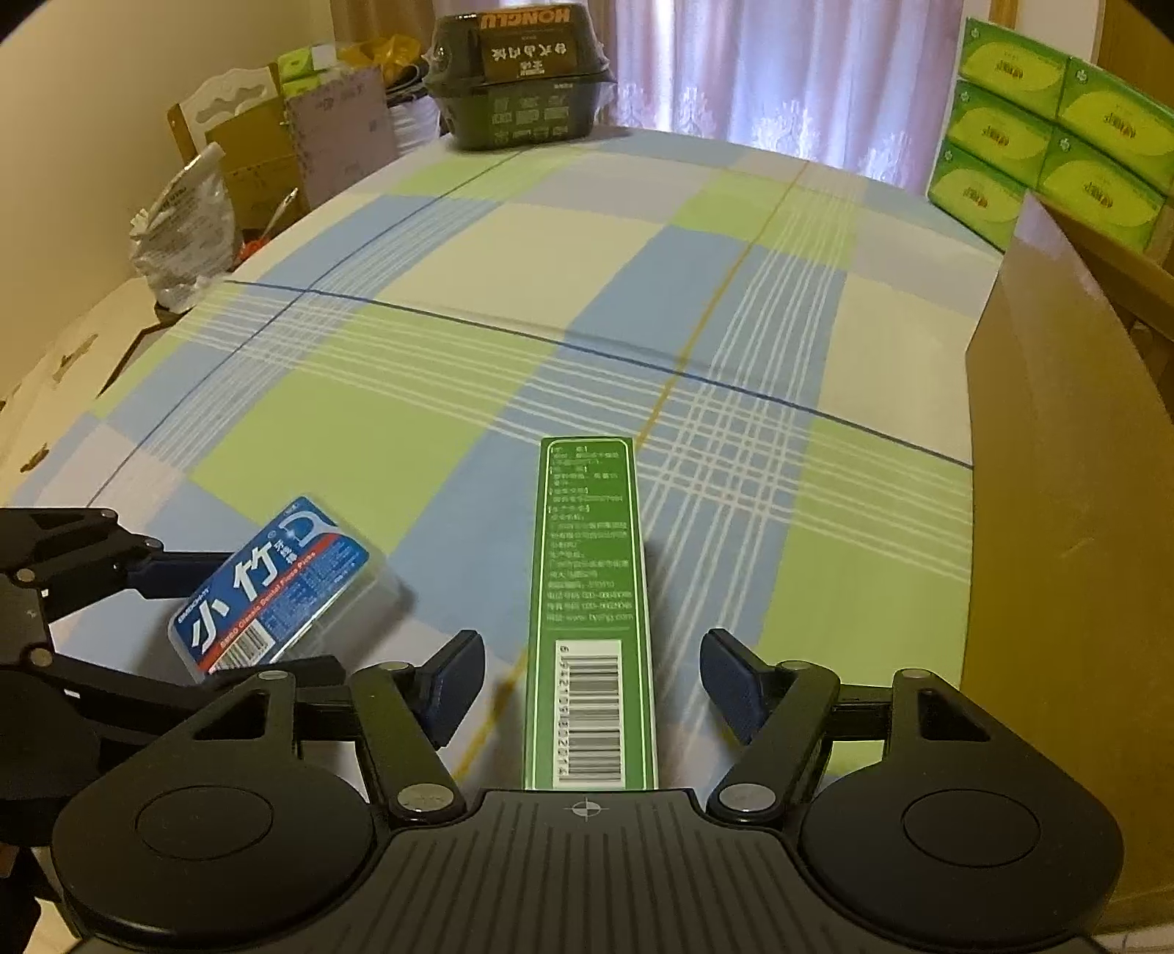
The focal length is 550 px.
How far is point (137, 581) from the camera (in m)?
0.148
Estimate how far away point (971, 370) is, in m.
0.274
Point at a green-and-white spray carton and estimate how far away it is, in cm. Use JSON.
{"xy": [587, 587], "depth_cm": 12.7}
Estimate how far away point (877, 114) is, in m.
0.961
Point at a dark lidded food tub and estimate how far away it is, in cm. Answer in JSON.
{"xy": [521, 80], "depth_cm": 44.7}
